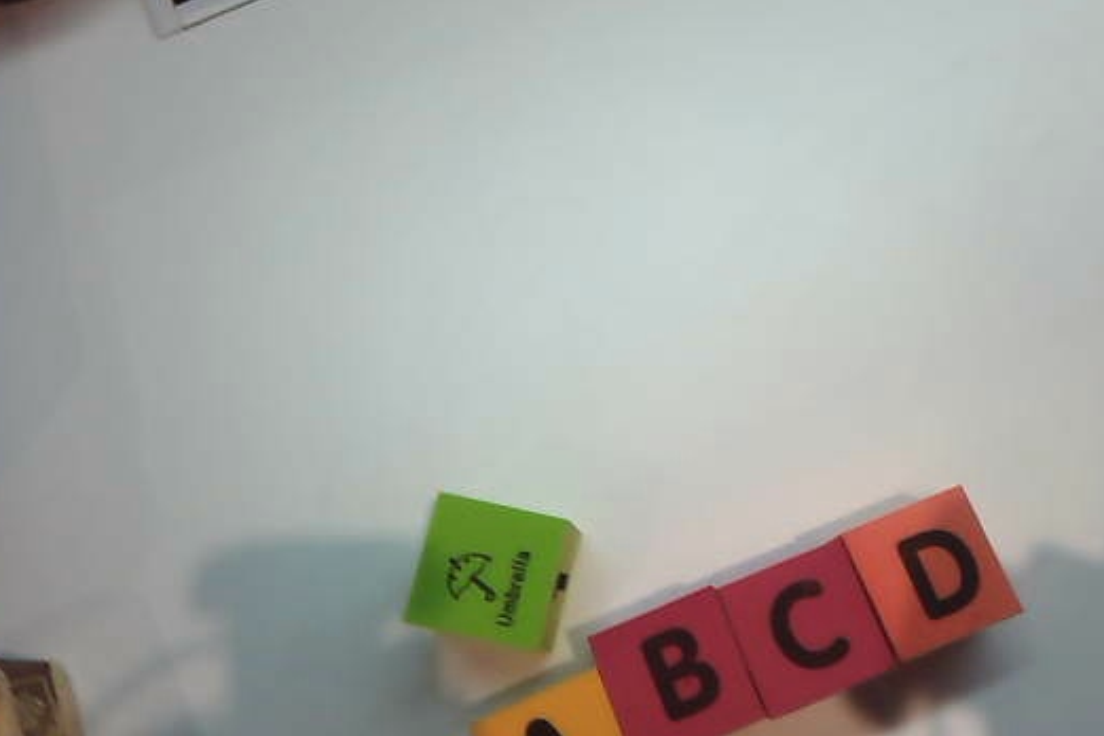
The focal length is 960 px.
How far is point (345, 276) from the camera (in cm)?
44.3
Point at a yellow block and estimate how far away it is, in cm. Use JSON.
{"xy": [574, 705], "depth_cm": 34.8}
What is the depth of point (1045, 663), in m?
0.398
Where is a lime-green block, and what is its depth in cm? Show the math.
Pixel: (493, 567)
Endpoints: (477, 634), (507, 509)
Size in the image = √((507 - 477)² + (634 - 509)²) = 129 px
True size ≈ 4.7 cm
Distance from the camera = focal length × true size / size in the image = 960 × 4.7 / 129 = 35.0 cm
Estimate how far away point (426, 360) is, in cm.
43.2
